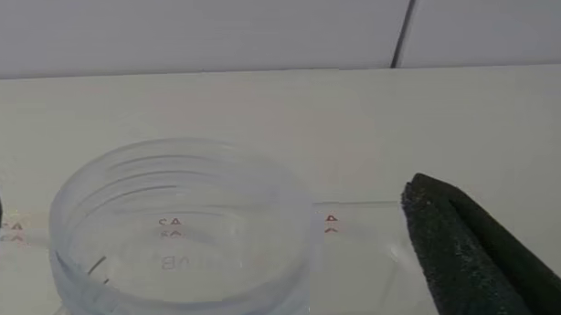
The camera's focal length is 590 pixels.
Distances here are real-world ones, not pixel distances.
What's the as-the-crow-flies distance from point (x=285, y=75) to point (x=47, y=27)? about 5.5 in
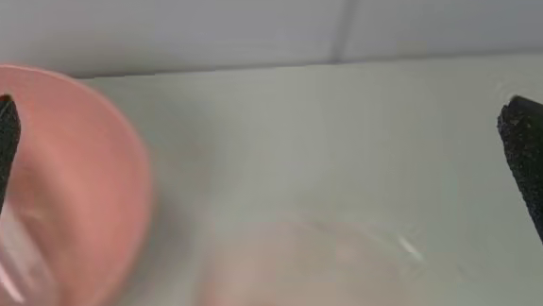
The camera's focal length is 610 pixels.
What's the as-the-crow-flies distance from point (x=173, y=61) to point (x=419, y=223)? about 7.1 in
